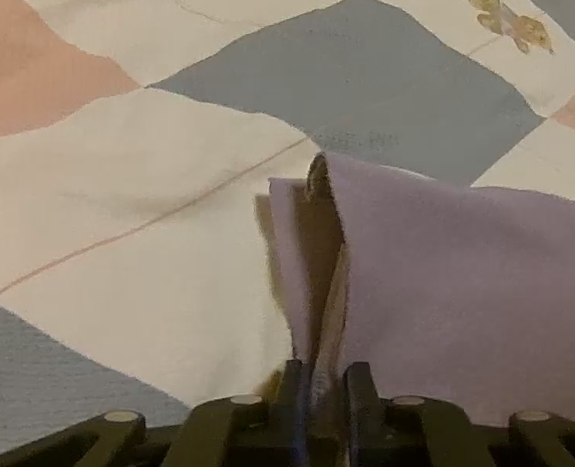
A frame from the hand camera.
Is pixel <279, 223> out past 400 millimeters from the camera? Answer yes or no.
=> no
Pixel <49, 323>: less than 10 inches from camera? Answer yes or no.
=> yes
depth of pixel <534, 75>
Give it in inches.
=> 13.5 inches
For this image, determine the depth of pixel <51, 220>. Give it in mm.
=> 165 millimeters
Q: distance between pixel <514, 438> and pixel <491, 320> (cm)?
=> 11.0 centimeters
